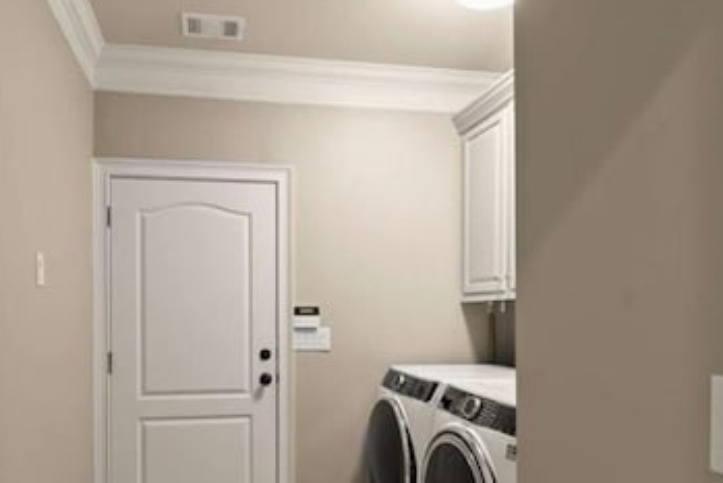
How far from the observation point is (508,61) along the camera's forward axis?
311 cm

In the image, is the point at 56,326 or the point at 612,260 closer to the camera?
the point at 612,260

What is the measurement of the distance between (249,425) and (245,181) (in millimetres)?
1317

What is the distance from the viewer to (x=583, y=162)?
3.08ft

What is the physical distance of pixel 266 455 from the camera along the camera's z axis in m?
2.74

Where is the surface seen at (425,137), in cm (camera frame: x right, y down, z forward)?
(33, -56, 321)

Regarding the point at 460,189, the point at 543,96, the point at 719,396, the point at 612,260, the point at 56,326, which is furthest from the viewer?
the point at 460,189

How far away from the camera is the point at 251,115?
9.56 ft

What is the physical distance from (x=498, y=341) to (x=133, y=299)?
204cm

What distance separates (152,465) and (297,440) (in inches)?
30.8

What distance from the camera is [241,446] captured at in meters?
2.71

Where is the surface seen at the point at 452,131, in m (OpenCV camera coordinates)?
(0.48, -0.60, 3.26)

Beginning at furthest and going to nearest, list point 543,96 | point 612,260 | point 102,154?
point 102,154
point 543,96
point 612,260

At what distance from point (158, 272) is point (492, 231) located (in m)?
1.72

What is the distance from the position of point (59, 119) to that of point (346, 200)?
1.50m

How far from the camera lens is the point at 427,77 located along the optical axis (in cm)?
316

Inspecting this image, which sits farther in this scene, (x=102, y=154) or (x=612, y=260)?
(x=102, y=154)

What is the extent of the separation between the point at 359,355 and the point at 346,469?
0.63 meters

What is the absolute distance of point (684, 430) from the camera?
0.74 metres

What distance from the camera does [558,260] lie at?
976 mm

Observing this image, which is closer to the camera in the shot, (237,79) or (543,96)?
(543,96)

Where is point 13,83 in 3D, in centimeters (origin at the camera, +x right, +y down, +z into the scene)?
(-105, -47, 155)

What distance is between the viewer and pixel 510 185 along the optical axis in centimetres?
271
